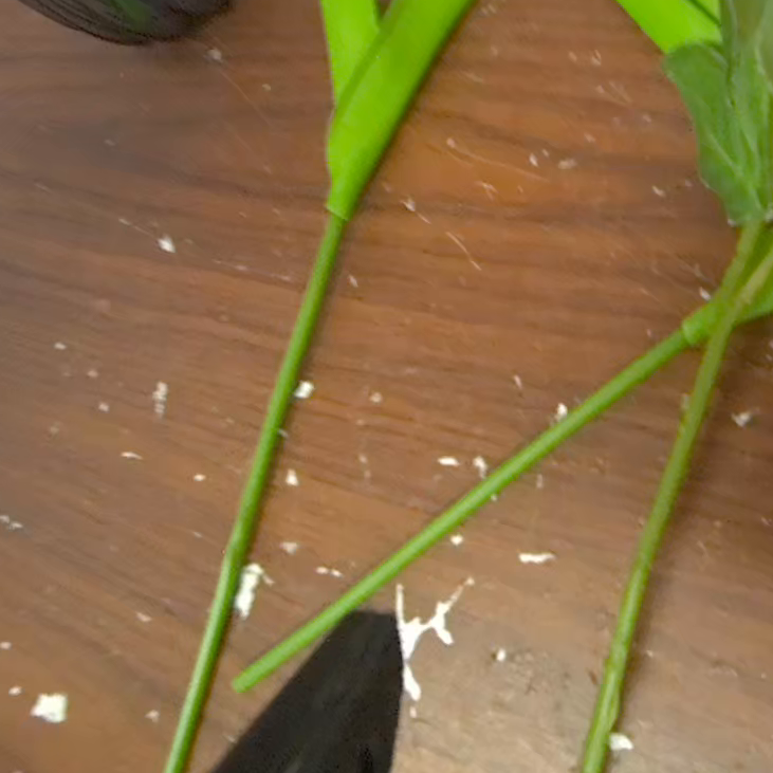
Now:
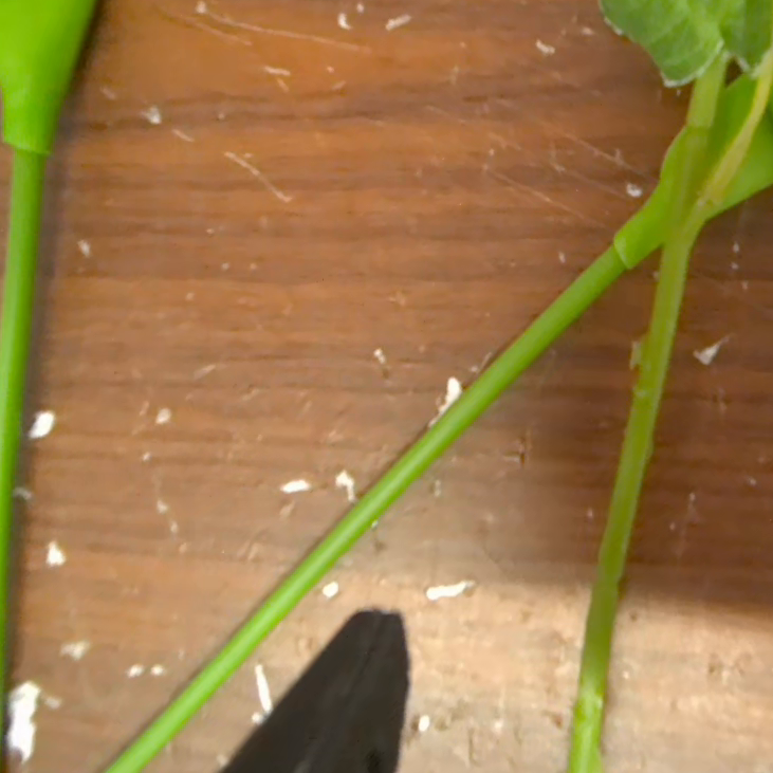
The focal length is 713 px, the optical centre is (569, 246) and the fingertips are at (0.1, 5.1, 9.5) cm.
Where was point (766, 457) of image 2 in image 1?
out of view
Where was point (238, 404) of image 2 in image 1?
[423, 398]
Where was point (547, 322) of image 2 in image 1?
[627, 375]
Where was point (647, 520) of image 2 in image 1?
[681, 535]
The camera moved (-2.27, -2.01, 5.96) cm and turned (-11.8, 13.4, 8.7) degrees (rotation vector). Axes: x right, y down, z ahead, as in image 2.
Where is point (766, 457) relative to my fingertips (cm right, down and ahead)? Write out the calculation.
Same point in image 1: out of view, so can't triangulate
Depth by eye ≈ 13.1 cm
Right of the camera ≈ 3.6 cm
Down from the camera ≈ 3.6 cm
Offset = (right, down, depth) − fingertips = (3.6, 3.6, 13.1) − (0.1, 5.1, 9.5) = (3.5, -1.5, 3.6) cm
Between the fingers? no
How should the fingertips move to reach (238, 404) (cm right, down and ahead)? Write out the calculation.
Same point in image 1: (423, 398)
Lens distortion: small
Without the rotation = (423, 398) rotated by (11.8, -13.4, -8.7) degrees = (259, 289)
Shift in y = 289 − 404 = -115 px
Pixels from centre = 289 − 246 = 43 px
Depth = (focal length × move down − pixels from centre × move ahead) ÷ shift = (713 × (-2.01) − 43 × 5.96) ÷ (-115) = (-1433.13 − 256.28) ÷ (-115) = -1689.41 ÷ (-115) = 14.7 cm
Right of the camera ≈ -6.9 cm
Down from the camera ≈ 3.1 cm
Offset = (right, down, depth) − fingertips = (-6.9, 3.1, 14.7) − (0.1, 5.1, 9.5) = (-7.0, -2.0, 5.2) cm
Between the fingers? no
